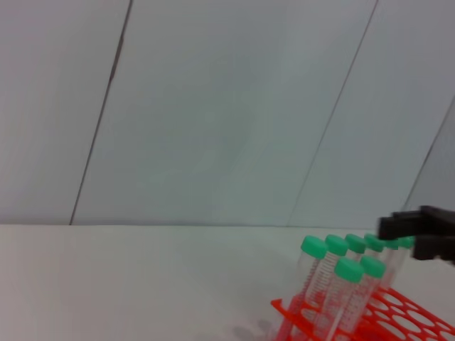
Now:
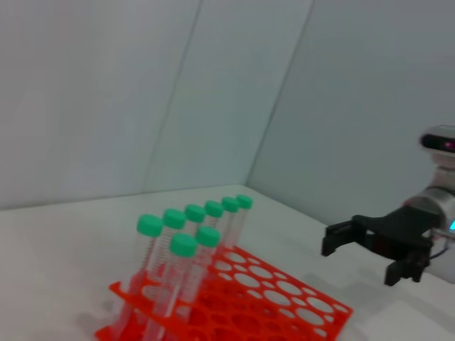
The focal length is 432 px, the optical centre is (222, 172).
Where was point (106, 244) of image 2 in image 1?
[257, 269]
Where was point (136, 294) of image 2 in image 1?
[296, 314]
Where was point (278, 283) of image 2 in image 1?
[441, 332]
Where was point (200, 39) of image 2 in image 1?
[357, 79]
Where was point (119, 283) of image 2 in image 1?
[280, 301]
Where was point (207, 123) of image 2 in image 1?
[357, 163]
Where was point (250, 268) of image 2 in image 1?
[409, 312]
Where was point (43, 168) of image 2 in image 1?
[206, 193]
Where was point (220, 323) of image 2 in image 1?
out of view
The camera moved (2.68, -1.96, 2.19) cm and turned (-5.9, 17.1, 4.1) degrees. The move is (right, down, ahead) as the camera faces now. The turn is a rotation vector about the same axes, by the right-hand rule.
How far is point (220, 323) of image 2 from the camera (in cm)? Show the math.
Match in image 1: out of view, so can't triangulate
Estimated depth ~ 36.4 cm
